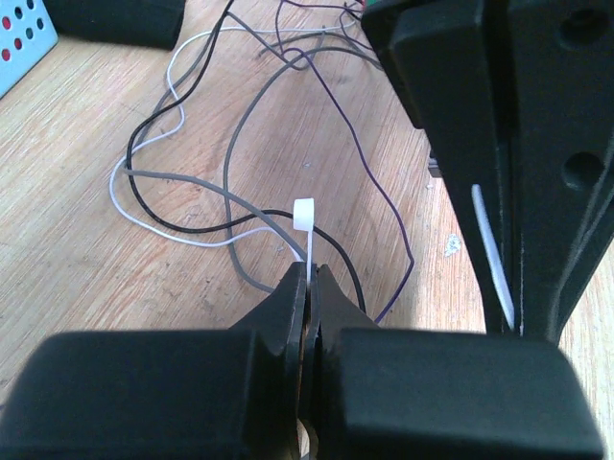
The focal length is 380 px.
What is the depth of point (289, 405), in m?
0.061
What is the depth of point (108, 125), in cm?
26.9
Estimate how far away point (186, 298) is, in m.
0.199
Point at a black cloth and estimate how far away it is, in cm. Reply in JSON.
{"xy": [144, 23], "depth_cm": 31.5}
